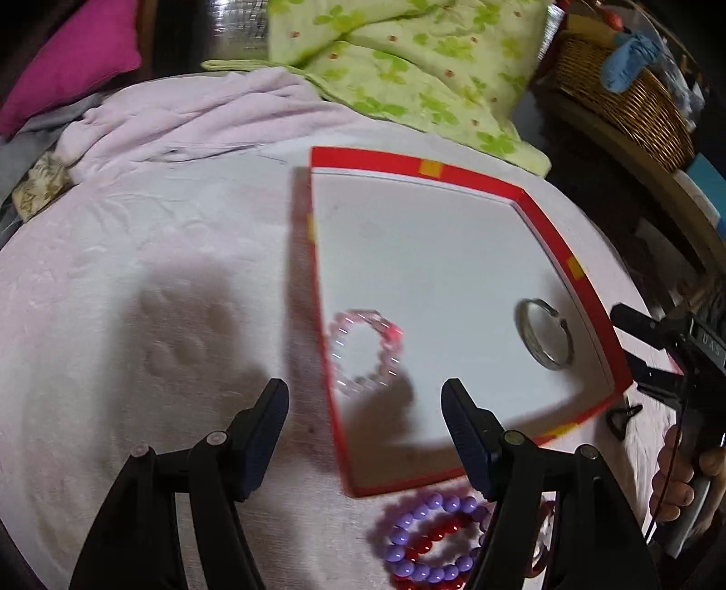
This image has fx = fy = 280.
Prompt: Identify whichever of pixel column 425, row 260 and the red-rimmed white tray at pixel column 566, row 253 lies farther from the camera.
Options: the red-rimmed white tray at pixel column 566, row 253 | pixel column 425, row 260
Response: the red-rimmed white tray at pixel column 566, row 253

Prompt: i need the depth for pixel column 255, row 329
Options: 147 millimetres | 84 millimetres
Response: 147 millimetres

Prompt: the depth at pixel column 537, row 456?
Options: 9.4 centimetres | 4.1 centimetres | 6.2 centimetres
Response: 6.2 centimetres

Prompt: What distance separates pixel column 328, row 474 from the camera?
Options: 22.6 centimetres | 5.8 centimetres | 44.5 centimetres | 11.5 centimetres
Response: 11.5 centimetres

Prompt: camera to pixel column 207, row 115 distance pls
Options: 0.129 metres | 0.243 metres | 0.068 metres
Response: 0.243 metres

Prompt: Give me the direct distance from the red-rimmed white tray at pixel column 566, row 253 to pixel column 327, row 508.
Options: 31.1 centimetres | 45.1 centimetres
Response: 31.1 centimetres

